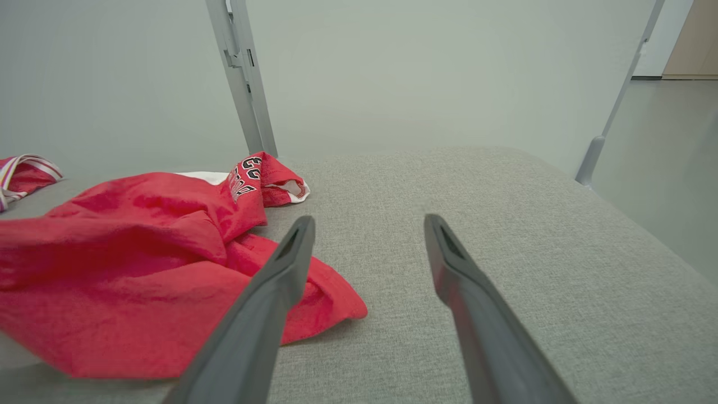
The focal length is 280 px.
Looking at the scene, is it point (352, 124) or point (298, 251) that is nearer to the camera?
point (298, 251)

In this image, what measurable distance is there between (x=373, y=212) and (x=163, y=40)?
648 millimetres

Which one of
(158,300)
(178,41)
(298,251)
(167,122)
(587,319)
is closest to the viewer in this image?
(298,251)

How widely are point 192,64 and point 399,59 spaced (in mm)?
479

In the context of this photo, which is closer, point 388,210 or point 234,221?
point 234,221

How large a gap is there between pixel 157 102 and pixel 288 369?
0.744 meters

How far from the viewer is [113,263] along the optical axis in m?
0.177

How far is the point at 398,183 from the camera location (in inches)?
14.02

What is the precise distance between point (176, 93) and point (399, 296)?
724 mm

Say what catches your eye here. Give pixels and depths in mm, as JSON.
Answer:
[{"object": "garment", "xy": [112, 253], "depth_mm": 175}]

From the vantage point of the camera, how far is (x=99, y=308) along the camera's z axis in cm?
16.2

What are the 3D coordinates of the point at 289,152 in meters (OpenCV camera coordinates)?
(-0.185, -0.130, 0.748)

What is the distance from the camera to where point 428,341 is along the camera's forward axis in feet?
0.616

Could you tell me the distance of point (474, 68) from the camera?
66.8 centimetres

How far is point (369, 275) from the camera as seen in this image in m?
0.232

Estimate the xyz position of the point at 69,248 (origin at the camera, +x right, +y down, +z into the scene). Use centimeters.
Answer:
(-17.3, 2.9, 15.7)

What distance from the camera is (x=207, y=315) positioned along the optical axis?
17.9 centimetres

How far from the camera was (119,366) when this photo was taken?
0.510 ft
